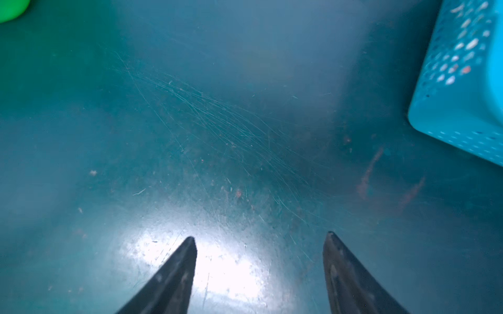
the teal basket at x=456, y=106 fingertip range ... 0.177 m
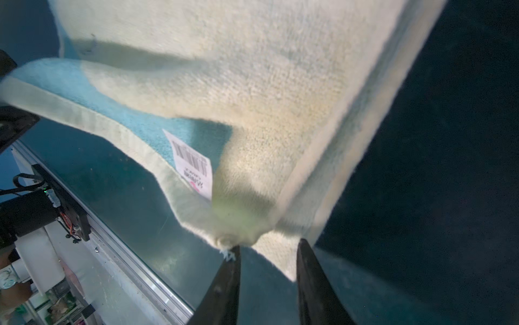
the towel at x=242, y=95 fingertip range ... 0.075 m
